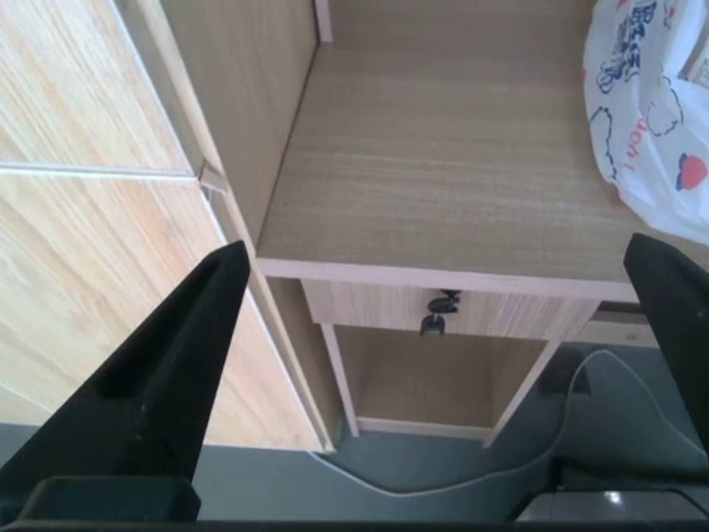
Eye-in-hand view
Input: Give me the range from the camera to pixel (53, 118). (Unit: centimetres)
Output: Roughly 29.9 centimetres
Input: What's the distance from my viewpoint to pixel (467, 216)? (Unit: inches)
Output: Roughly 17.4 inches
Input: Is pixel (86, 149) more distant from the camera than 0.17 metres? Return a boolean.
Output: True
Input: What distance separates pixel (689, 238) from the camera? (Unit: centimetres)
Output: Roughly 41.3 centimetres
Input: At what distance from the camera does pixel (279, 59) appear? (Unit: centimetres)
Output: Roughly 46.1 centimetres
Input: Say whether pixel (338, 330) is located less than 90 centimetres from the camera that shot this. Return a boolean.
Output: True
